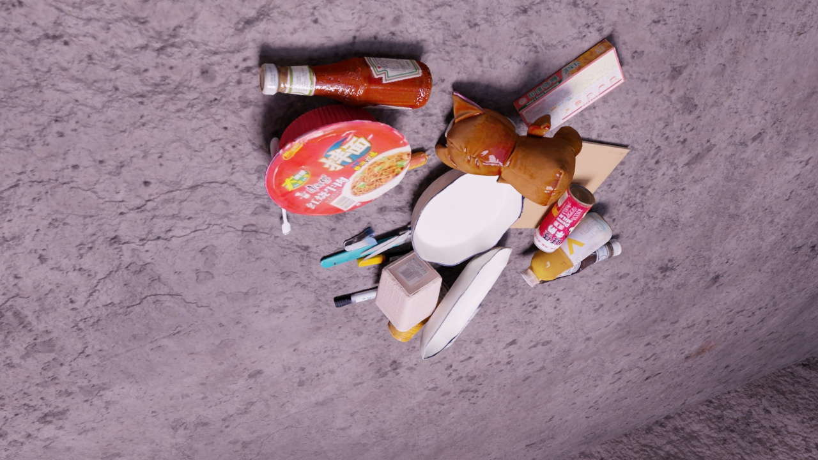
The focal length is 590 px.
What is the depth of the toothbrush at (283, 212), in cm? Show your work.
Edges: (273, 137), (286, 234)
Real size across the view ≈ 13.9 cm
Size in pixels = sqrt((286 - 273)^2 + (234 - 137)^2) = 98 px
Depth = focal length * real size / size in pixels = 590 * 13.9 / 98 = 83.7 cm
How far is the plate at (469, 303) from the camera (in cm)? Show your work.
Edges: (501, 247), (423, 358)
Real size across the view ≈ 25.7 cm
Size in pixels = sqrt((501 - 423)^2 + (358 - 247)^2) = 136 px
Depth = focal length * real size / size in pixels = 590 * 25.7 / 136 = 111.5 cm
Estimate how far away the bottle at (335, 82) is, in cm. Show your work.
Edges: (259, 75), (431, 85)
Real size across the view ≈ 20.8 cm
Size in pixels = sqrt((431 - 259)^2 + (85 - 75)^2) = 172 px
Depth = focal length * real size / size in pixels = 590 * 20.8 / 172 = 71.3 cm
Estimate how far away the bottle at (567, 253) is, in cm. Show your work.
Edges: (527, 283), (608, 223)
Real size across the view ≈ 19.7 cm
Size in pixels = sqrt((608 - 527)^2 + (283 - 223)^2) = 101 px
Depth = focal length * real size / size in pixels = 590 * 19.7 / 101 = 115.1 cm
